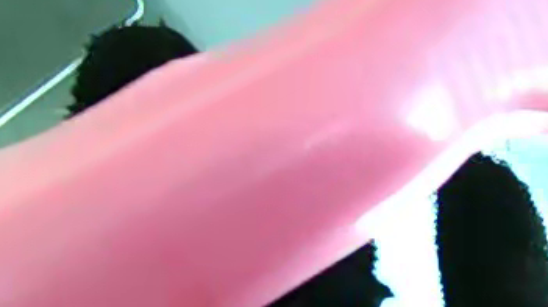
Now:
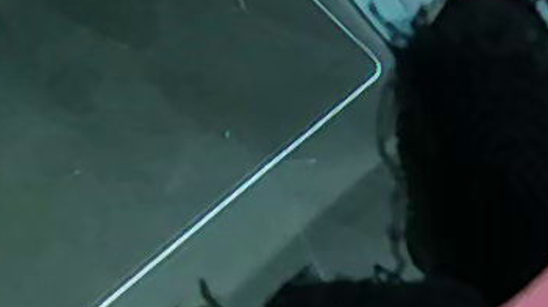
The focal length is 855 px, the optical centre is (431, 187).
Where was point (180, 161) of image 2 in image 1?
out of view
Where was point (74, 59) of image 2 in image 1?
out of view
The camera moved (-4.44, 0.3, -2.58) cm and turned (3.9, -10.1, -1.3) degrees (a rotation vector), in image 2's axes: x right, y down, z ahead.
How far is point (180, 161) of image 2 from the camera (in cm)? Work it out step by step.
Same point in image 1: out of view, so can't triangulate
Estimated depth ≈ 48.7 cm
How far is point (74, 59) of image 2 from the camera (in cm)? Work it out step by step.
Same point in image 1: out of view, so can't triangulate
Estimated depth ≈ 48.0 cm
